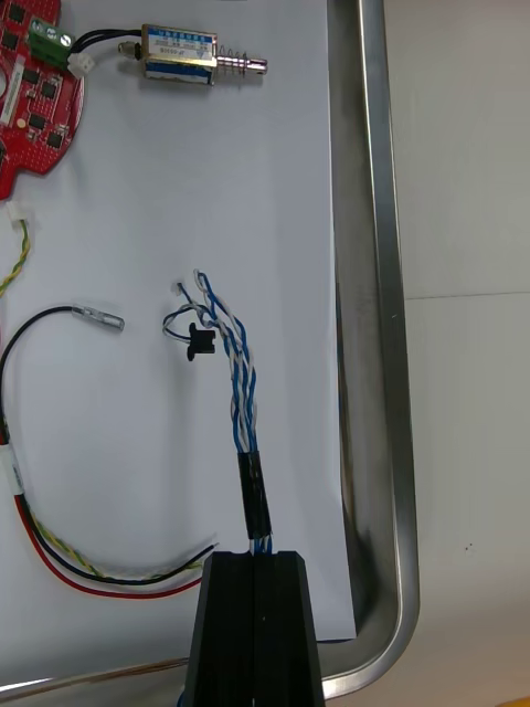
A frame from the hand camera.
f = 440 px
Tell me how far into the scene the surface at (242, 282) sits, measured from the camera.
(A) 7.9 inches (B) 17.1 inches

(A)

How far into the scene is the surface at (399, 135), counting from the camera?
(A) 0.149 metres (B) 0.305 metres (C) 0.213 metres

(C)

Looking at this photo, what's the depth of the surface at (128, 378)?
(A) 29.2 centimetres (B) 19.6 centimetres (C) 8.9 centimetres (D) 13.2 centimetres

(B)

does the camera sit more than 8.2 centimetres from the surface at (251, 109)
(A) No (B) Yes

(B)

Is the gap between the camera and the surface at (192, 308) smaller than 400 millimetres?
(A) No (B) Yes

(B)

